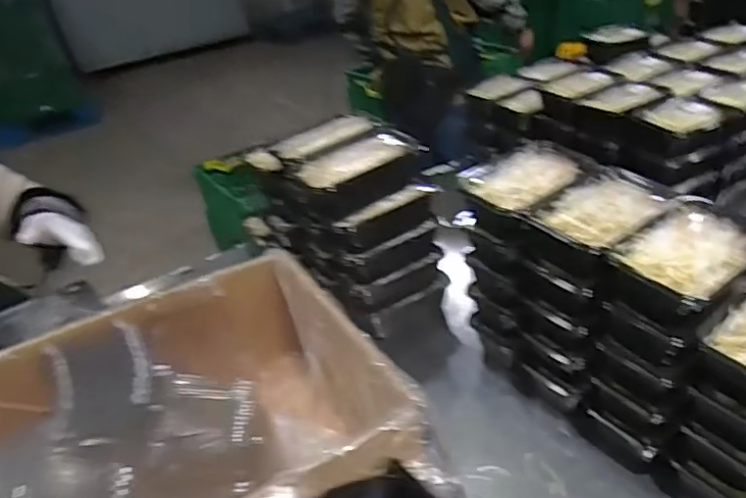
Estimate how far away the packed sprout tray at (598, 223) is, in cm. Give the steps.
Opposite edges: (546, 261), (638, 176)
True size ~ 15.7 cm
Size in pixels = sqrt((638 - 546)**2 + (261 - 176)**2) = 125 px
Focal length ~ 600 px
Distance from the camera = focal length * true size / size in pixels = 600 * 15.7 / 125 = 75.4 cm
